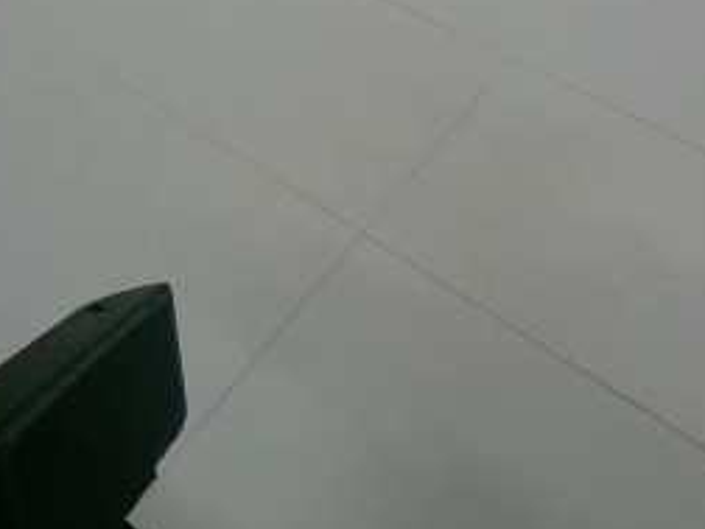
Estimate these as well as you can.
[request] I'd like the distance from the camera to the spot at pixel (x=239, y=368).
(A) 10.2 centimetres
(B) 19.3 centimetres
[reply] (B)
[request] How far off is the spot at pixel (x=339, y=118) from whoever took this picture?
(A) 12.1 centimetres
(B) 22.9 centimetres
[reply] (B)
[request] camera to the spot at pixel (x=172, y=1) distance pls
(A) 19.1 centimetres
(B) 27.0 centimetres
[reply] (B)
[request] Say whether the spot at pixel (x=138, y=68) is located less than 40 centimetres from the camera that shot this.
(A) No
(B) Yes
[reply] (B)
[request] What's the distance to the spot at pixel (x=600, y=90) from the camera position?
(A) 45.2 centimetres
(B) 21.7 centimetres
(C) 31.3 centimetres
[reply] (B)
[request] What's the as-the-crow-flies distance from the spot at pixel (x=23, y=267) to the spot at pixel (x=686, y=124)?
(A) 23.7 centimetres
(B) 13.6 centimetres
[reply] (A)
